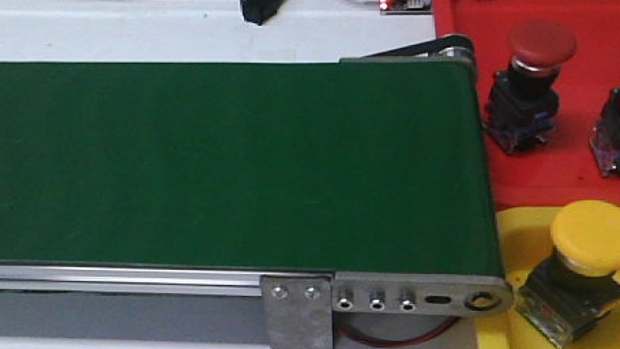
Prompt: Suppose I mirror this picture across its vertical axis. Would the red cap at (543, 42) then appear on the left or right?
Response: left

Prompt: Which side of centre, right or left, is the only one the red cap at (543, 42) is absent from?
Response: left

